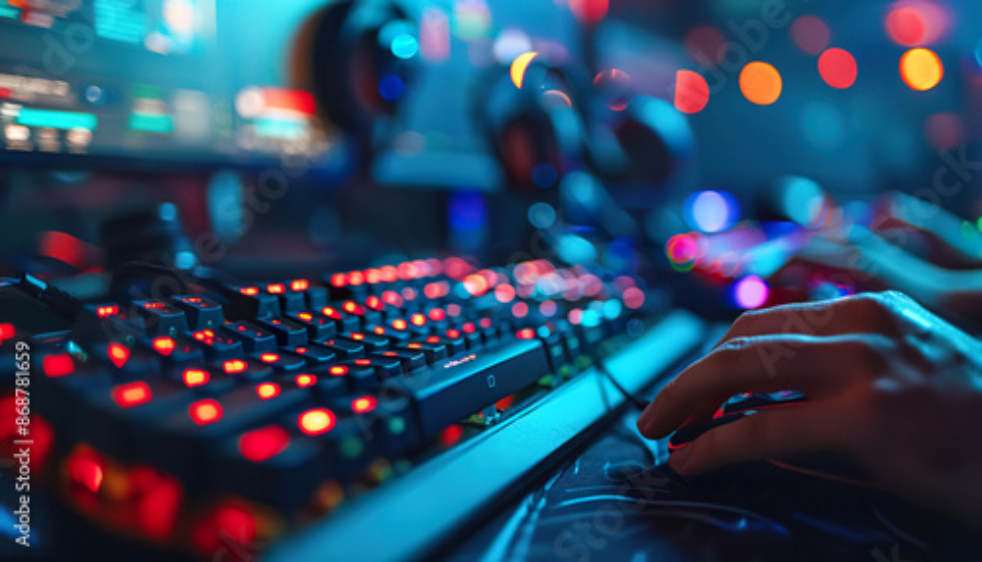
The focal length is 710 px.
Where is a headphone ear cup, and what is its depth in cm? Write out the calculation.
Pixel: (531, 124)
Endpoints: (507, 67), (548, 187)
Size in pixels = sqrt((548 - 507)^2 + (187 - 67)^2) = 127 px
Actual size ≈ 10.3 cm
Depth = focal length * actual size / size in pixels = 710 * 10.3 / 127 = 57.6 cm
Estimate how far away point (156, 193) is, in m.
0.376
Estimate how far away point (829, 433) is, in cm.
22.3
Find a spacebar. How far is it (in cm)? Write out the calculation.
Pixel: (472, 382)
Endpoints: (415, 403), (545, 354)
Size in pixels = sqrt((545 - 415)^2 + (403 - 354)^2) = 139 px
Actual size ≈ 4.7 cm
Depth = focal length * actual size / size in pixels = 710 * 4.7 / 139 = 24.0 cm
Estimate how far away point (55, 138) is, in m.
0.310
